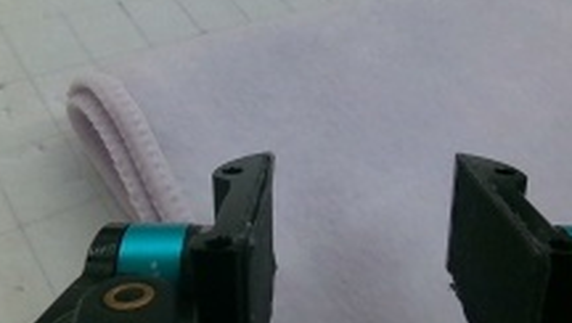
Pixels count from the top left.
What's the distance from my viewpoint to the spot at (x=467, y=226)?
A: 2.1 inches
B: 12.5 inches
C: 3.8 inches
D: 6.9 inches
C
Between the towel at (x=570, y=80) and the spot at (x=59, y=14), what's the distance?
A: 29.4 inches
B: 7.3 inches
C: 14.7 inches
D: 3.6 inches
B
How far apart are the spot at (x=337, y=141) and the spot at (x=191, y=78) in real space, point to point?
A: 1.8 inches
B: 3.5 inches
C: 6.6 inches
A
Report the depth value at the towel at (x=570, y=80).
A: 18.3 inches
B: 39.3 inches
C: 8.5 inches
C
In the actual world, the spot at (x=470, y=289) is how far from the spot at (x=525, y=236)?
0.8 inches.
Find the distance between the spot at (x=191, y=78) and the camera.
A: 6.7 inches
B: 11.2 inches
A
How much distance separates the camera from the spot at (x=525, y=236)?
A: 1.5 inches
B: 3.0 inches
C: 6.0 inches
B
